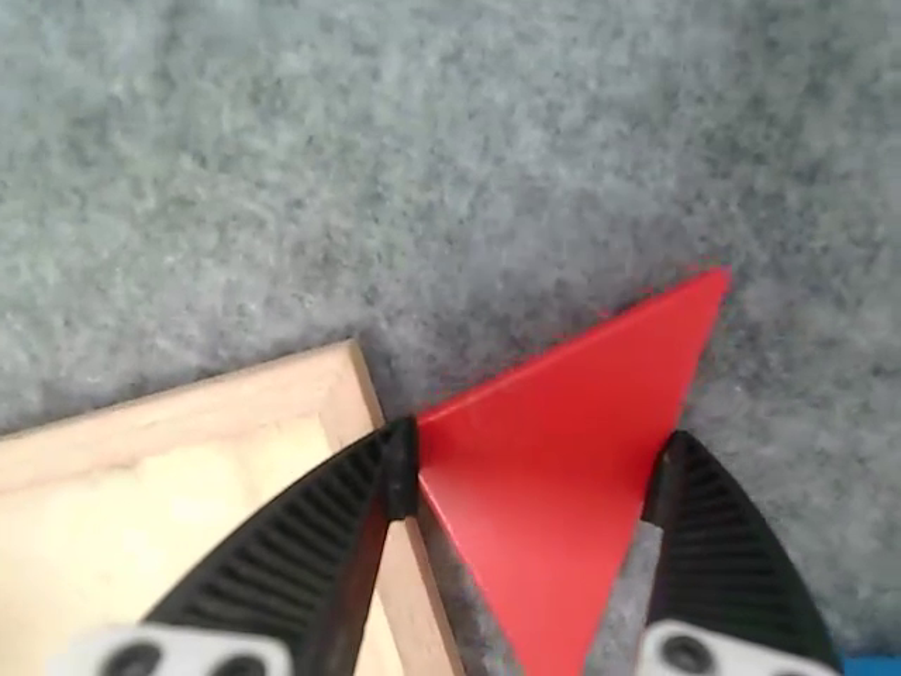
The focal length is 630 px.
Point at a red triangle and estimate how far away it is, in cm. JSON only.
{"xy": [537, 461], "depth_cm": 12.0}
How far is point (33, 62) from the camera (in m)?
0.118
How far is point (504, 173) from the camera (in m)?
0.119
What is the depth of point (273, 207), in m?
0.121
